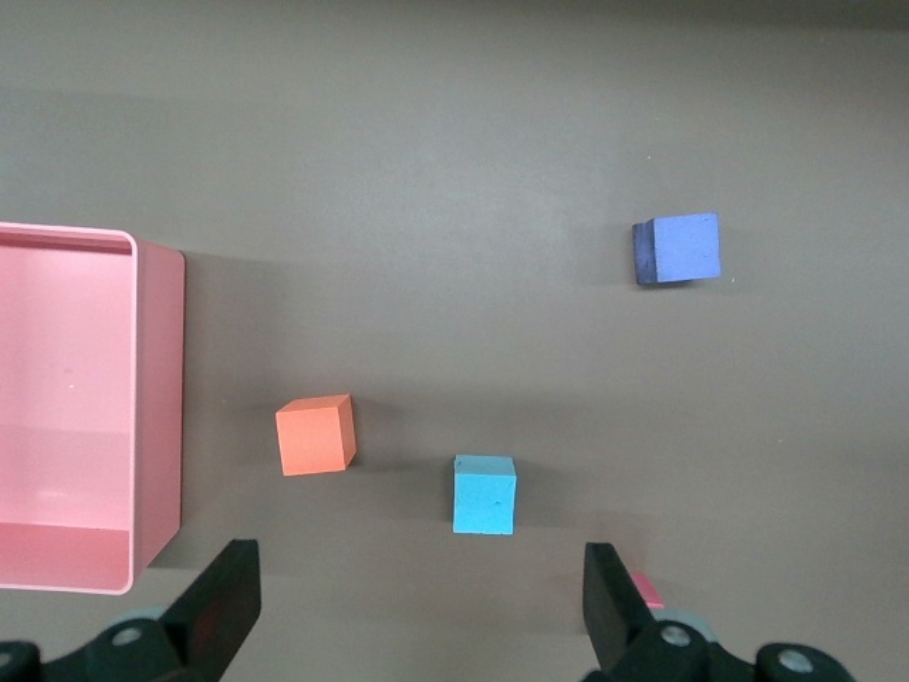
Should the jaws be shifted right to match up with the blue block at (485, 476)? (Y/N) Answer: Y
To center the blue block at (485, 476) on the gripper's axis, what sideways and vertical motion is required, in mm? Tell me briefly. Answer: It's 34 mm right and 91 mm down.
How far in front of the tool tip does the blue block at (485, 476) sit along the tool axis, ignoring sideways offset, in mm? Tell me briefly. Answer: About 351 mm.
